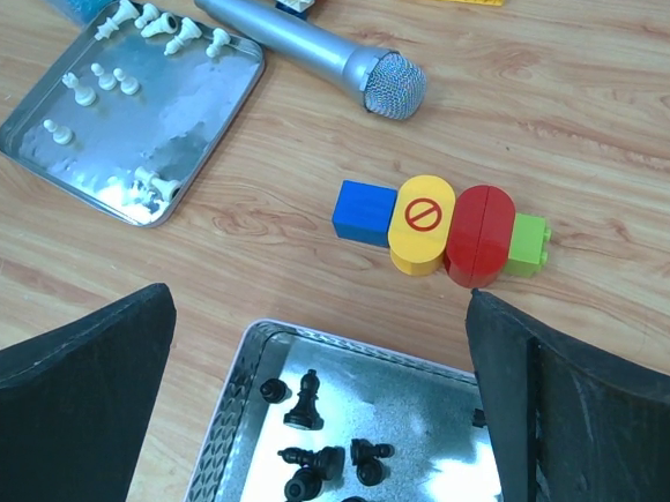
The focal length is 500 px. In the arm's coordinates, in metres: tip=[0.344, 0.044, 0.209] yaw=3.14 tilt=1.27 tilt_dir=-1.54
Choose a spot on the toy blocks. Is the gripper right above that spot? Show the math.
Toy blocks: at (443, 224)
Where the gripper would land: (368, 376)
Error right in the image ≈ 0.053 m
Error up in the image ≈ 0.090 m
Image right, in the arm's axes = (cos(yaw), sin(yaw)) = (cos(3.14), sin(3.14)) = (-1.000, 0.002)
Image up, in the arm's axes = (-sin(yaw), cos(yaw)) = (-0.002, -1.000)
Move = error right * image right + error up * image up = 0.053 * (-1.000, 0.002) + 0.090 * (-0.002, -1.000) = (-0.053, -0.090) m
Goal = tip + move = (0.344, 0.044) + (-0.053, -0.090) = (0.291, -0.046) m
Length of the move = sqrt((-0.053)^2 + (-0.090)^2) = 0.104 m
Lined up (within 0.02 m)? 0.104 >= 0.02, so no
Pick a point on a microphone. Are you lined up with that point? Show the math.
Microphone: at (292, 45)
Where the gripper would land: (368, 376)
Error right in the image ≈ -0.050 m
Error up in the image ≈ 0.254 m
Image right, in the arm's axes = (cos(yaw), sin(yaw)) = (cos(3.14), sin(3.14)) = (-1.000, 0.002)
Image up, in the arm's axes = (-sin(yaw), cos(yaw)) = (-0.002, -1.000)
Move = error right * image right + error up * image up = -0.050 * (-1.000, 0.002) + 0.254 * (-0.002, -1.000) = (0.049, -0.254) m
Goal = tip + move = (0.344, 0.044) + (0.049, -0.254) = (0.393, -0.210) m
Length of the move = sqrt(0.049^2 + (-0.254)^2) = 0.259 m
Lined up (within 0.02 m)? 0.259 >= 0.02, so no
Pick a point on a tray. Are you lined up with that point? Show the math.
Tray: at (396, 414)
Where the gripper would land: (368, 376)
Error right in the image ≈ 0.017 m
Error up in the image ≈ -0.024 m
Image right, in the arm's axes = (cos(yaw), sin(yaw)) = (cos(3.14), sin(3.14)) = (-1.000, 0.002)
Image up, in the arm's axes = (-sin(yaw), cos(yaw)) = (-0.002, -1.000)
Move = error right * image right + error up * image up = 0.017 * (-1.000, 0.002) + (-0.024) * (-0.002, -1.000) = (-0.017, 0.024) m
Goal = tip + move = (0.344, 0.044) + (-0.017, 0.024) = (0.327, 0.068) m
Length of the move = sqrt((-0.017)^2 + 0.024^2) = 0.029 m
Lined up (within 0.02 m)? 0.029 >= 0.02, so no
